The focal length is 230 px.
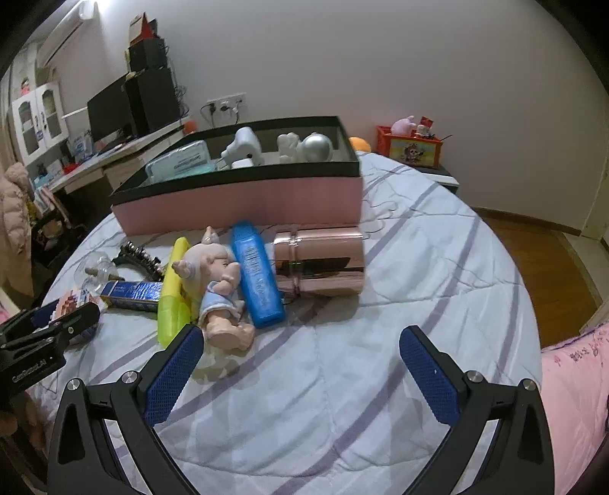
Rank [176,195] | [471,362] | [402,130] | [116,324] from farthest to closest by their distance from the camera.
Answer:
[402,130] > [176,195] > [116,324] > [471,362]

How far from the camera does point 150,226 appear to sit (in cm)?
22.6

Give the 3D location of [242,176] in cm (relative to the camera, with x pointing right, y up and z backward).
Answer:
(-4.9, 7.2, -18.6)

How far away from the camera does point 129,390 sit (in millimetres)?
53

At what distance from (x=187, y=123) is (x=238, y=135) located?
1.15 m

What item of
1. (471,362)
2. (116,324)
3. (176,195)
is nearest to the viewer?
(471,362)

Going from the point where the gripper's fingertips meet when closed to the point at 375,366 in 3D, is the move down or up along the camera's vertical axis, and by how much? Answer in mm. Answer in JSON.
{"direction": "down", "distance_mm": 20}

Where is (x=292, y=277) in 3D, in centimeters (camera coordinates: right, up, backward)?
(-0.4, -0.9, -13.3)

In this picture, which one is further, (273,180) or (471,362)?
(273,180)

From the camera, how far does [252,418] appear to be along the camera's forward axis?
0.10 m

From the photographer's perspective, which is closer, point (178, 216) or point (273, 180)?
point (273, 180)

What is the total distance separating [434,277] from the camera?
15.3 cm

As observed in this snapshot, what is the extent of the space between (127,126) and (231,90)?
749mm

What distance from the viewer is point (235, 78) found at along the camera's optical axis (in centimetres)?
98.1

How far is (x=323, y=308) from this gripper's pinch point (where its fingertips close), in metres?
0.02

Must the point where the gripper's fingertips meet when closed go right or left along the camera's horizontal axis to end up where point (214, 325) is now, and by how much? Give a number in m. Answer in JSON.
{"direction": "left", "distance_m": 0.044}

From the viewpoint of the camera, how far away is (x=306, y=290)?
13.8 centimetres

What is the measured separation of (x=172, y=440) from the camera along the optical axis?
0.281 feet

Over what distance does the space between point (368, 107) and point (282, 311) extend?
4.324 ft

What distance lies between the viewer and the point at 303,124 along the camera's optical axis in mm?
348

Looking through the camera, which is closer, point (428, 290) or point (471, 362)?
point (471, 362)

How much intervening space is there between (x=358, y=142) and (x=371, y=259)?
38.87 inches

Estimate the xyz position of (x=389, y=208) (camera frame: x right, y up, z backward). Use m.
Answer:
(0.091, 0.053, -0.220)

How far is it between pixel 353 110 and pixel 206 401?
1369mm

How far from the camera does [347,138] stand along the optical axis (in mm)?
236

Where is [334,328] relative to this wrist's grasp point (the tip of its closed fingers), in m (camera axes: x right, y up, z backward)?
(0.020, -0.003, -0.007)

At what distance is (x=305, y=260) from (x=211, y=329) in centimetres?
6.3
